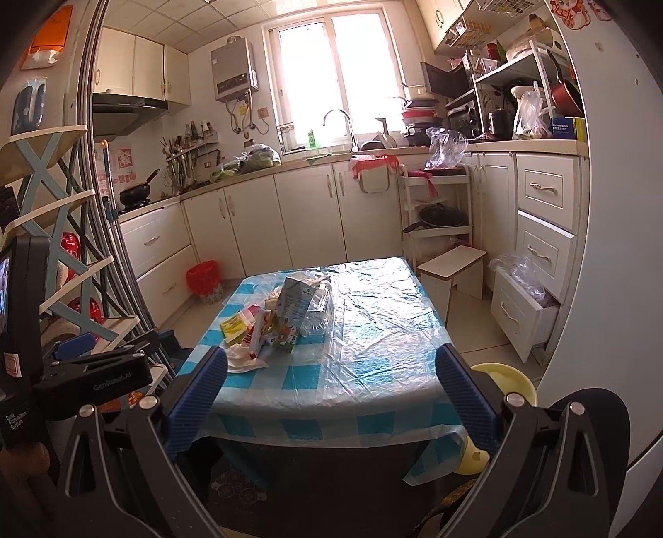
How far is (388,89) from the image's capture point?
1599 mm

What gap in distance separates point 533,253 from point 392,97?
5.128 feet

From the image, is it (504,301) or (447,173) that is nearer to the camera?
(504,301)

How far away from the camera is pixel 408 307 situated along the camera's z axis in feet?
1.660

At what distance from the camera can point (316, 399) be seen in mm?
328

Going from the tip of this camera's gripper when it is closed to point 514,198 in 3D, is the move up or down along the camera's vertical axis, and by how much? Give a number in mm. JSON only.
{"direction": "up", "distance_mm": 343}

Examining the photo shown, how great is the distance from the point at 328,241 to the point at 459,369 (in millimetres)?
1550

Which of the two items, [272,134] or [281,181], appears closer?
[281,181]

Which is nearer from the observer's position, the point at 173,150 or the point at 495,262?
the point at 495,262

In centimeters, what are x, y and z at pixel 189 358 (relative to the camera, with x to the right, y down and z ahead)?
(-29.1, 16.6, 44.9)

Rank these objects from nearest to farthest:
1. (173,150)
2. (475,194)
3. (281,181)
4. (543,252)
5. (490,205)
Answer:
(543,252) → (490,205) → (475,194) → (281,181) → (173,150)

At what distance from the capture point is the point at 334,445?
1.146ft

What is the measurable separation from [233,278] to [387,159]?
1.331 meters

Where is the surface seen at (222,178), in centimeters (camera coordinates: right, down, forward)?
(-73.1, -67.1, 151.6)

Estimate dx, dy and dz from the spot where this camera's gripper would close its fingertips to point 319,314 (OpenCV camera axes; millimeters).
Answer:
(-23, 31, 335)

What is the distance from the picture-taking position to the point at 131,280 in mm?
773

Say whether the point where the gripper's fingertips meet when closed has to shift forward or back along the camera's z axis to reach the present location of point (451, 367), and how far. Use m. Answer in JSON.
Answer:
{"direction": "back", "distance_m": 0.036}

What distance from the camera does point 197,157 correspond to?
1.805 metres

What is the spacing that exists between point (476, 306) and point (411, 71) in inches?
72.24

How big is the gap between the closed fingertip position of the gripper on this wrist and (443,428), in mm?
275

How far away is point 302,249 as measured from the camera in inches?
65.20

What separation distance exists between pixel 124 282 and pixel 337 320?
705 mm

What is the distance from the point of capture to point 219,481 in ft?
1.734

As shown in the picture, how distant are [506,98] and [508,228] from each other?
3.030 ft

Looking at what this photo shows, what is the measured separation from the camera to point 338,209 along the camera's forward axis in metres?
1.518

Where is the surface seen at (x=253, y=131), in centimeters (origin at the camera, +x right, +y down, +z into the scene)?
(-65.2, -122.4, 181.4)

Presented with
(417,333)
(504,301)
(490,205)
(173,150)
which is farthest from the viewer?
(173,150)
